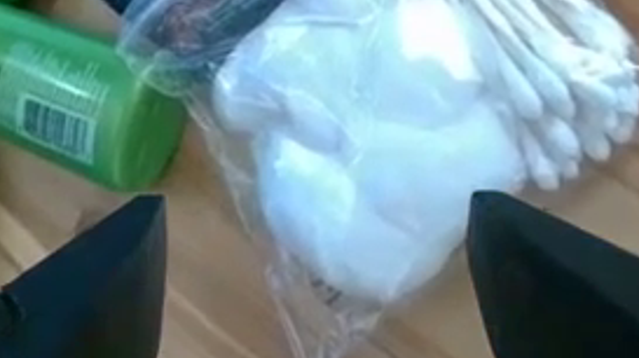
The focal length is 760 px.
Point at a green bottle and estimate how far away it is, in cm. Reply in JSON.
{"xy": [43, 87], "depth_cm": 20.8}
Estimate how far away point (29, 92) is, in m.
0.21
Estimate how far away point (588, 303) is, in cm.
7.5
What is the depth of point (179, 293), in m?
0.21
